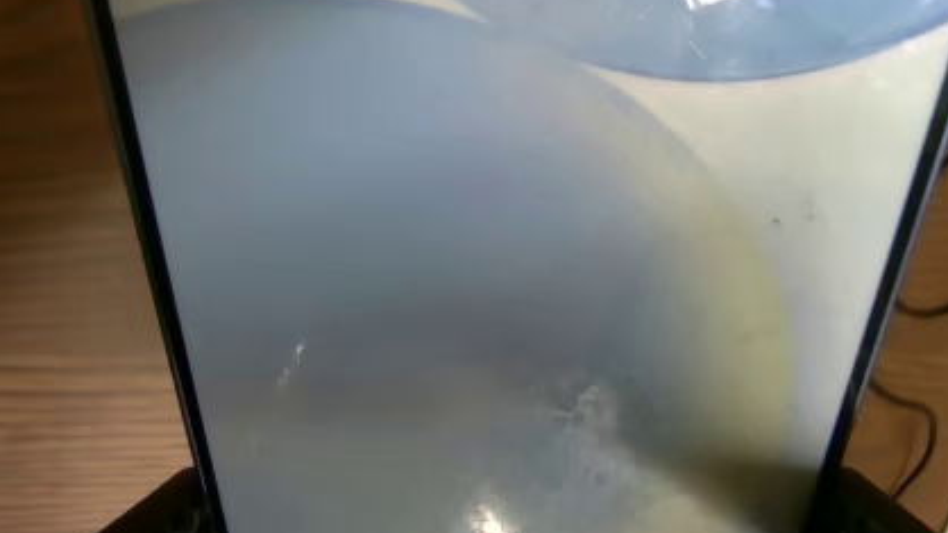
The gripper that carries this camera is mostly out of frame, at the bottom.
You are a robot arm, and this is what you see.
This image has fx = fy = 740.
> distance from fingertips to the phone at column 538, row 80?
The phone at column 538, row 80 is 2.3 inches away.
